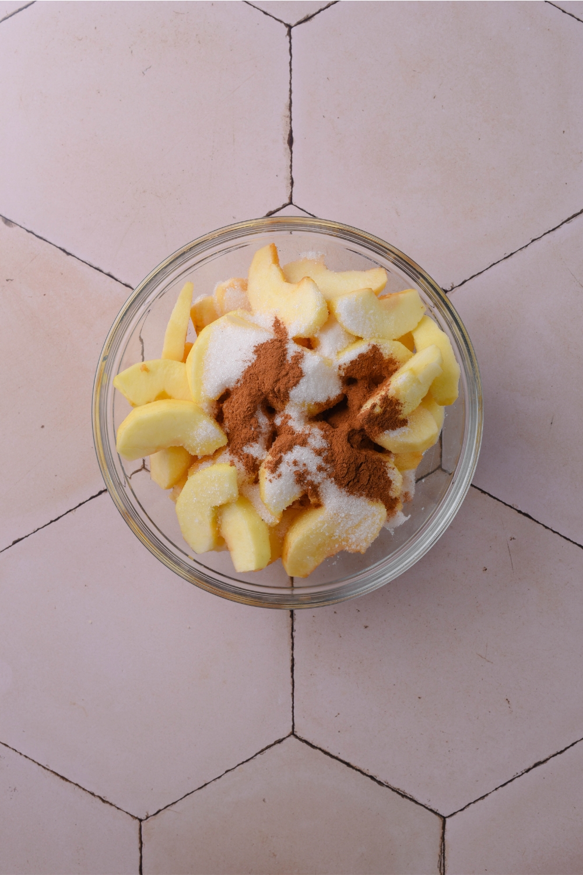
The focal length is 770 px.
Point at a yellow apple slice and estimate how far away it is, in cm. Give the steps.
Position in the image: (168, 430)
Endpoints: (117, 431), (220, 429)
Span in pixels = √((220 - 117)² + (431 - 429)²) = 103 px
Actual span ≈ 5.6 cm
Distance = focal length × actual span / span in pixels = 770 × 5.6 / 103 = 41.9 cm
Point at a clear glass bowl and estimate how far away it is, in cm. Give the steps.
Position in the image: (158, 506)
Endpoints: (179, 251), (389, 579)
Span in pixels = √((389 - 179)² + (579 - 251)²) = 389 px
Actual span ≈ 25.2 cm
Distance = focal length × actual span / span in pixels = 770 × 25.2 / 389 = 49.9 cm
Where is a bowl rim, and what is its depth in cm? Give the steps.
Position in the image: (469, 419)
Endpoints: (242, 223), (357, 594)
Span in pixels = √((357 - 242)² + (594 - 223)²) = 388 px
Actual span ≈ 24.9 cm
Distance = focal length × actual span / span in pixels = 770 × 24.9 / 388 = 49.4 cm
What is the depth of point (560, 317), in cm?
54.9
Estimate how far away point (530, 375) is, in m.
0.55
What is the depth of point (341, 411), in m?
0.44
